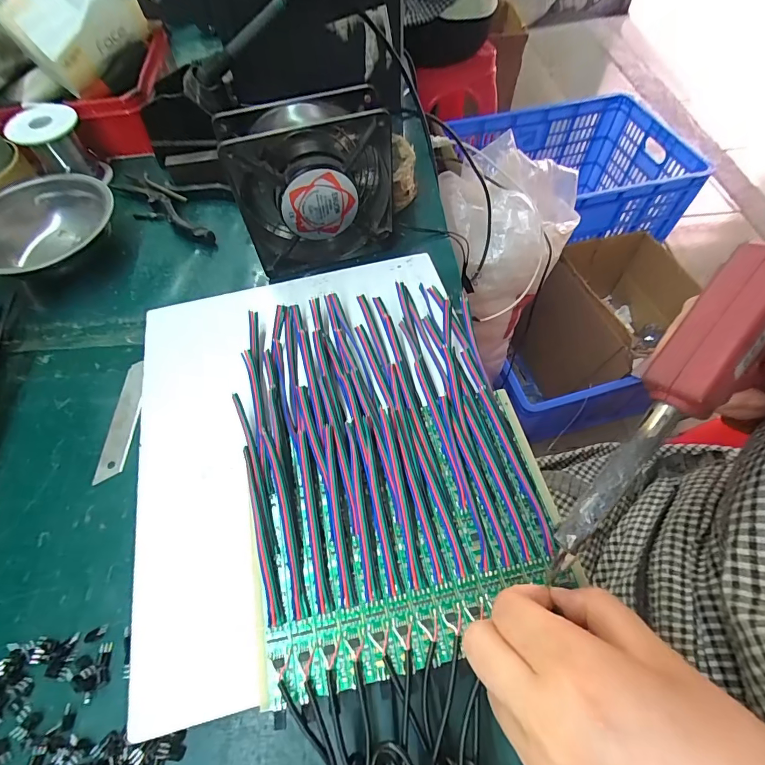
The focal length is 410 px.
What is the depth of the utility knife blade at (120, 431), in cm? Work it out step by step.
Opposite edges: (142, 361), (104, 481)
Real span ≈ 9.1 cm
Span in the image = √((142 − 104)² + (481 − 361)²) = 126 px
Depth = focal length × real span ÷ span in the image = 410 × 9.1 ÷ 126 = 29.6 cm
